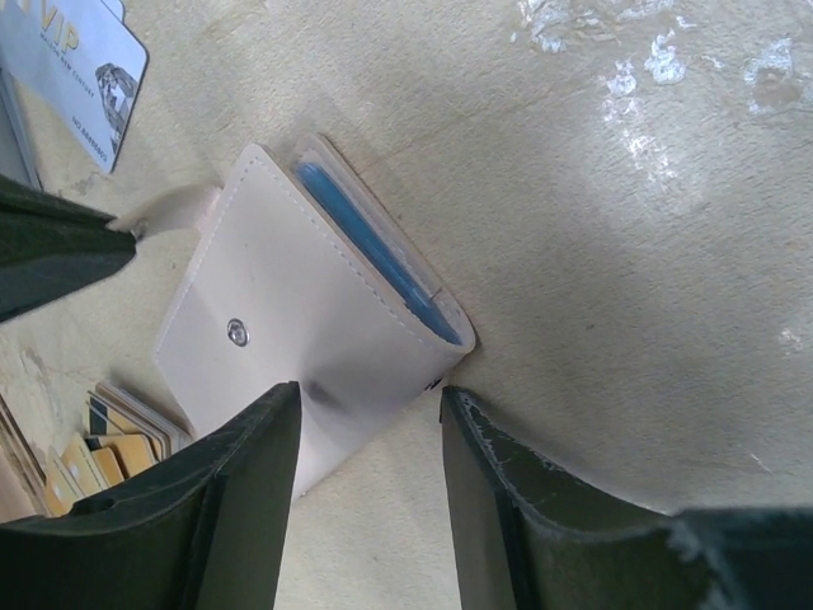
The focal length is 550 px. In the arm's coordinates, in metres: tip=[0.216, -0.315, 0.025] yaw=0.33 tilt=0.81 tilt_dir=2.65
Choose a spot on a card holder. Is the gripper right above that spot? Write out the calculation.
Card holder: pixel (290, 310)
Going straight down, the gripper lands at: (369, 399)
Offset right in the image: about -0.022 m
Offset up in the image: about 0.022 m
Image right, in the arm's axes = (cos(yaw), sin(yaw)) = (cos(0.33), sin(0.33)) = (0.946, 0.324)
Image up, in the arm's axes = (-sin(yaw), cos(yaw)) = (-0.324, 0.946)
Move = offset right * image right + offset up * image up = -0.022 * (0.946, 0.324) + 0.022 * (-0.324, 0.946) = (-0.028, 0.014) m
Goal = tip + move = (0.216, -0.315) + (-0.028, 0.014) = (0.188, -0.301) m
Distance to move = sqrt((-0.028)^2 + 0.014^2) = 0.031 m
Lined up (within 0.02 m)? 0.031 >= 0.02, so no
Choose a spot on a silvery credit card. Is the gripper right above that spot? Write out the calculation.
Silvery credit card: pixel (66, 47)
Going straight down, the gripper lands at: (369, 399)
Offset right in the image: about -0.150 m
Offset up in the image: about 0.102 m
Image right, in the arm's axes = (cos(yaw), sin(yaw)) = (cos(0.33), sin(0.33)) = (0.946, 0.324)
Image up, in the arm's axes = (-sin(yaw), cos(yaw)) = (-0.324, 0.946)
Move = offset right * image right + offset up * image up = -0.150 * (0.946, 0.324) + 0.102 * (-0.324, 0.946) = (-0.175, 0.048) m
Goal = tip + move = (0.216, -0.315) + (-0.175, 0.048) = (0.041, -0.267) m
Distance to move = sqrt((-0.175)^2 + 0.048^2) = 0.181 m
Lined up (within 0.02 m)? 0.181 >= 0.02, so no
